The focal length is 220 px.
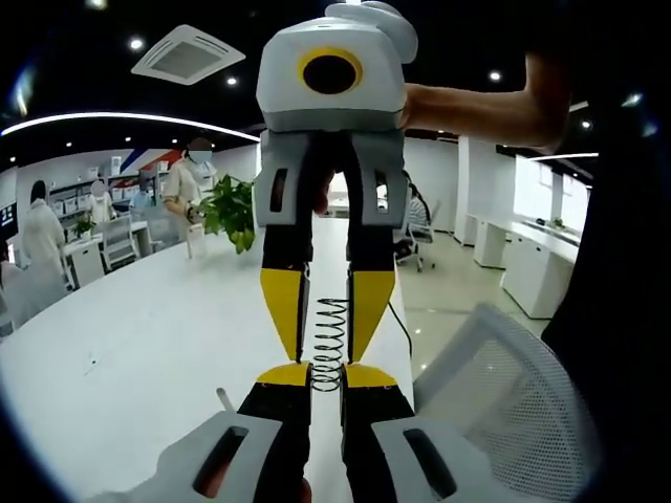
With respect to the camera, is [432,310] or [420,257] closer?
[432,310]

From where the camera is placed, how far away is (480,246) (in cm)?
293.1

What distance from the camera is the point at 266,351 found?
1.202ft

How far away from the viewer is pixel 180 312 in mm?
456

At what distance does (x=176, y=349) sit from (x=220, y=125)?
5.923 metres

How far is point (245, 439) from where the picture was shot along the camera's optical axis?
0.142 ft

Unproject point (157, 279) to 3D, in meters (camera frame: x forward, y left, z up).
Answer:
(0.635, 0.634, -0.067)

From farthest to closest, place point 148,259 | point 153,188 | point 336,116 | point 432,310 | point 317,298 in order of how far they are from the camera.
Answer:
point 153,188 > point 432,310 > point 148,259 > point 317,298 > point 336,116

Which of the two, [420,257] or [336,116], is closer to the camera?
[336,116]

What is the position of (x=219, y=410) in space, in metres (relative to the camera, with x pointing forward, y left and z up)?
(0.232, 0.155, -0.211)

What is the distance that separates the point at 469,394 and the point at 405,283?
94.11 inches

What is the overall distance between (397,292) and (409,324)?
131.6 cm

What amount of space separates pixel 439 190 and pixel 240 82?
195.73 inches

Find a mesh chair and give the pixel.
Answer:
(503, 398)

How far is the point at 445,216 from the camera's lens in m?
4.937

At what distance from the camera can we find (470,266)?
300.6cm

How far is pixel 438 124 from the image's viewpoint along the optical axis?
0.173 metres

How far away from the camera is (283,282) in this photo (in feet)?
0.332
